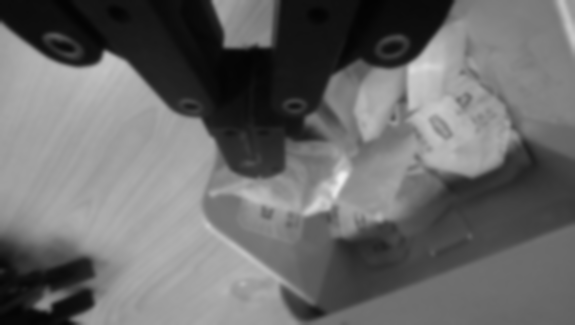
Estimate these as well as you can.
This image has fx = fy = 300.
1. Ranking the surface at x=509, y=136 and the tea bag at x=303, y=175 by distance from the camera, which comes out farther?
The surface at x=509, y=136
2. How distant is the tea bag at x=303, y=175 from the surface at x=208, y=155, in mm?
Approx. 141 millimetres
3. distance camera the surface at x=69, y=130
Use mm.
Approx. 230 millimetres
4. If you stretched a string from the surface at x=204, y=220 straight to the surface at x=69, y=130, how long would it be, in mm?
Approx. 180 millimetres
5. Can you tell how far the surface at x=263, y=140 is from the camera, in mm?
Approx. 86 millimetres
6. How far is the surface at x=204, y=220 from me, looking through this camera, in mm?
Approx. 124 millimetres
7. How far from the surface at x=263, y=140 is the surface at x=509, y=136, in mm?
Approx. 144 millimetres
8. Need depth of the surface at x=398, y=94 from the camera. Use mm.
Approx. 155 millimetres
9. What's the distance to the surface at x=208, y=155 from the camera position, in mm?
Approx. 242 millimetres
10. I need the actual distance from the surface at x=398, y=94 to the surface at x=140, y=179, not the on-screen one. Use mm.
Approx. 219 millimetres
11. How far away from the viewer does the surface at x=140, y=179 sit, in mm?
Approx. 257 millimetres
